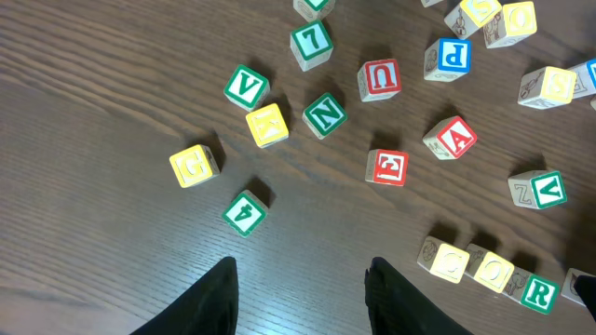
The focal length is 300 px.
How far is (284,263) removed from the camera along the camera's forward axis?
0.298 m

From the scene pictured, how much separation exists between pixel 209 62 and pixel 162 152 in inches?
3.87

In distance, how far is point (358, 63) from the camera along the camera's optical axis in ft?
0.987

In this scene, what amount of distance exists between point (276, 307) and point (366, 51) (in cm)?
26.9

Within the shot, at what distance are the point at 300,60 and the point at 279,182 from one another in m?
0.118

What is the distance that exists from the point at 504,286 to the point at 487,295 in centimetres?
3.7

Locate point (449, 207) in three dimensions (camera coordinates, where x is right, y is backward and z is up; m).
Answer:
(0.150, -0.303, -0.041)

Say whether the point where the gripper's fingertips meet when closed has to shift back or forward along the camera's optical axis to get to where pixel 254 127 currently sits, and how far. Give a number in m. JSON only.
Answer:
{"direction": "forward", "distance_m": 0.171}

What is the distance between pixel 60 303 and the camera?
0.290 meters

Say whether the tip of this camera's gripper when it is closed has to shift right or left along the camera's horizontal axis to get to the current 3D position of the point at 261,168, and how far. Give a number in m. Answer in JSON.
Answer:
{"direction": "left", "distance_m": 0.037}

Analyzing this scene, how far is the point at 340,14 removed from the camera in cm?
30.0

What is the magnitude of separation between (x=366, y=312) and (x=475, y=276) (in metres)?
0.107

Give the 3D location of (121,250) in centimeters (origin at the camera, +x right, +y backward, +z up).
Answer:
(-17.4, -29.2, -8.1)

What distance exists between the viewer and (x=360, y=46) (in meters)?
0.301

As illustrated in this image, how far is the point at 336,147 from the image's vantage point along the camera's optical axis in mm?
300

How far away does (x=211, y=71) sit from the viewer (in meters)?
0.296

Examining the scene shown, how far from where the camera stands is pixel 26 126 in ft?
0.948

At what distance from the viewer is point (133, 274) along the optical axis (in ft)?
0.959

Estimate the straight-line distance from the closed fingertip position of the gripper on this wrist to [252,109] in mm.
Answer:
200

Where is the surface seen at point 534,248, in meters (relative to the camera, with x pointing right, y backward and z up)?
(0.239, -0.307, -0.083)

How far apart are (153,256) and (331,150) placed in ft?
0.666

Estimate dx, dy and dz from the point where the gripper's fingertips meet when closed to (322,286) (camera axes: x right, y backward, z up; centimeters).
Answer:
(2.3, -20.4, -8.4)
